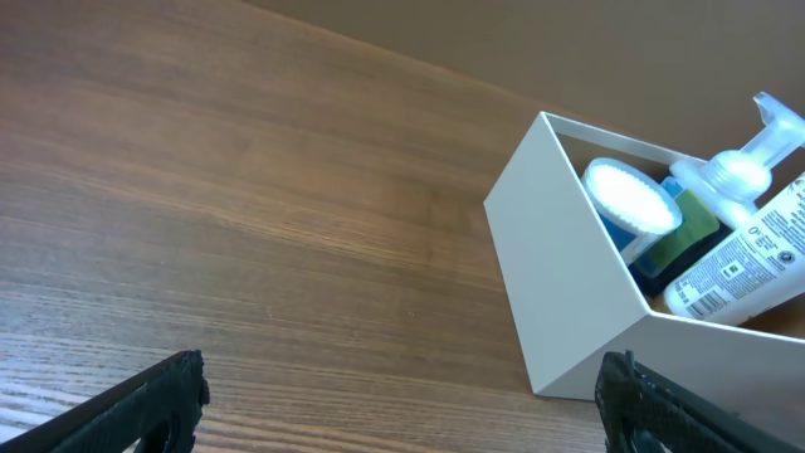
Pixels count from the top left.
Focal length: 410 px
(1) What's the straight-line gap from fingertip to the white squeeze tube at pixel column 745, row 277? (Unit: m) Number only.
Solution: 0.299
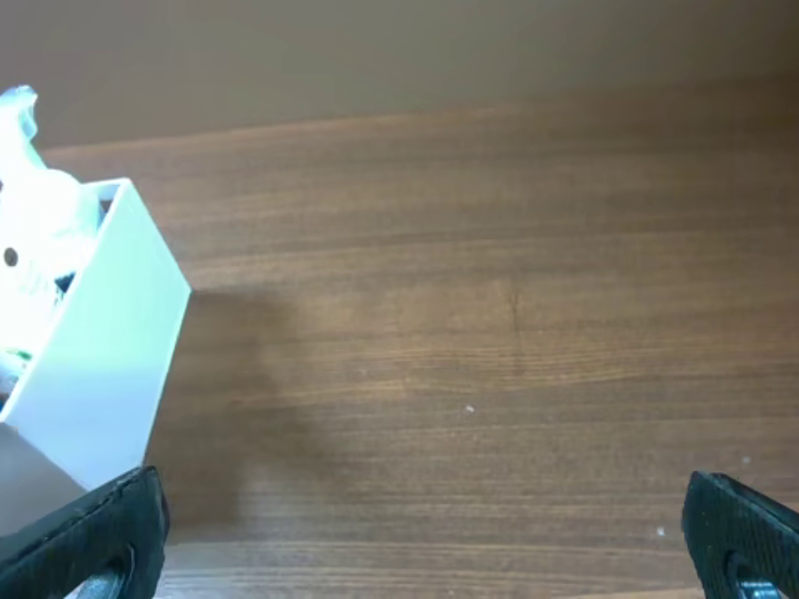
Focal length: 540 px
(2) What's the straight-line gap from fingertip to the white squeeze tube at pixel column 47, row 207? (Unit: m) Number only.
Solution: 0.303
